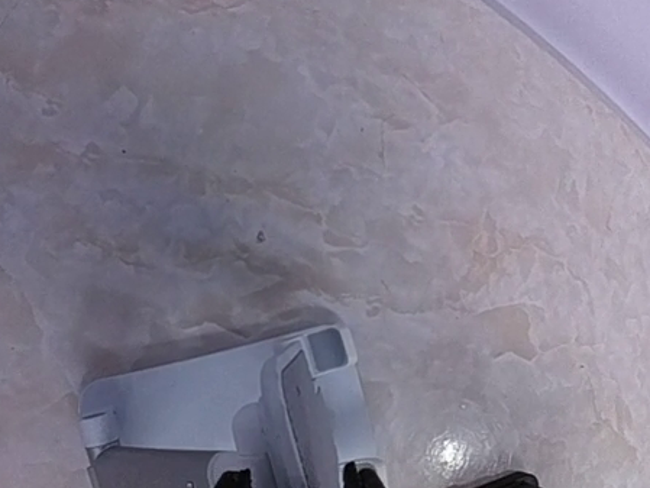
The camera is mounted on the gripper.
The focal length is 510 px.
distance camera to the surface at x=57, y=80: 19.3 cm
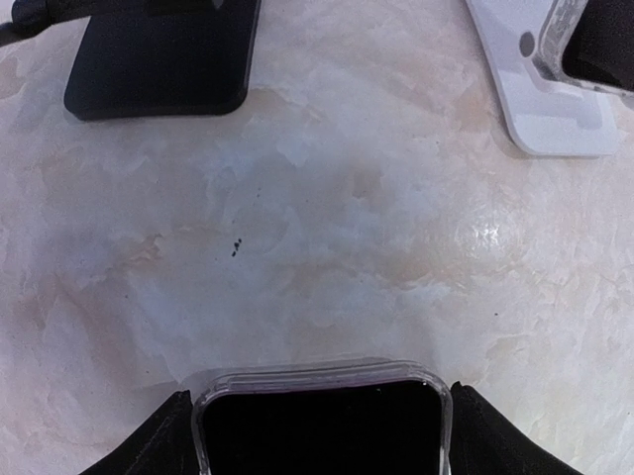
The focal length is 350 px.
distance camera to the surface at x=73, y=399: 9.7 cm
